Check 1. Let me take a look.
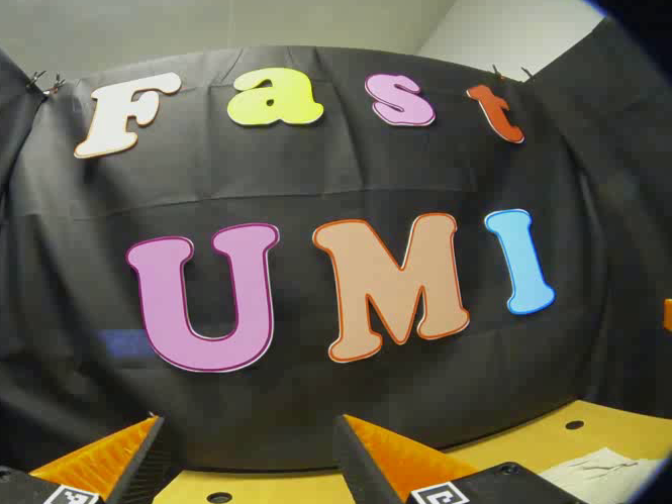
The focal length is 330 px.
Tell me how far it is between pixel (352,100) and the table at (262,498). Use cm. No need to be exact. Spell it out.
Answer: One hundred five centimetres
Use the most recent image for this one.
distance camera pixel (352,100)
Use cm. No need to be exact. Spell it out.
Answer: Seventy-six centimetres
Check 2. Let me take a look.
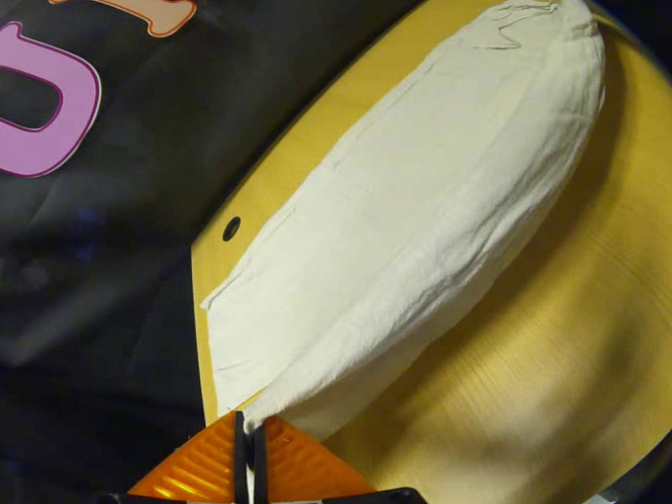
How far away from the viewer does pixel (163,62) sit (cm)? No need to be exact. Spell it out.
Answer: Forty centimetres
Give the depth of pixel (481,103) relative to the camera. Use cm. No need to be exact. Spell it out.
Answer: Twenty-eight centimetres
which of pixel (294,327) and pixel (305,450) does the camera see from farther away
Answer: Pixel (294,327)
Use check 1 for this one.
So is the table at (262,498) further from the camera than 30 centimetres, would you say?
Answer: Yes
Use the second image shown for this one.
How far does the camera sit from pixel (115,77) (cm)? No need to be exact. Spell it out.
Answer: Thirty-seven centimetres
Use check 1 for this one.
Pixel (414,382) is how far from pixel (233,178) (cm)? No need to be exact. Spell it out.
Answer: Sixty-two centimetres
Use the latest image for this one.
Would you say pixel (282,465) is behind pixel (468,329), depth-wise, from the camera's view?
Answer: No
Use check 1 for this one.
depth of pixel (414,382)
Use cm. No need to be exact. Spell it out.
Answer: Sixty-three centimetres
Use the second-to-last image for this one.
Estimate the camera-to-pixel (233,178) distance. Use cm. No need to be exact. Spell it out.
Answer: Sixty-three centimetres
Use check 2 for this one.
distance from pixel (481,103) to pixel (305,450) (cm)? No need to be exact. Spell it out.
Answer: Thirty-five centimetres
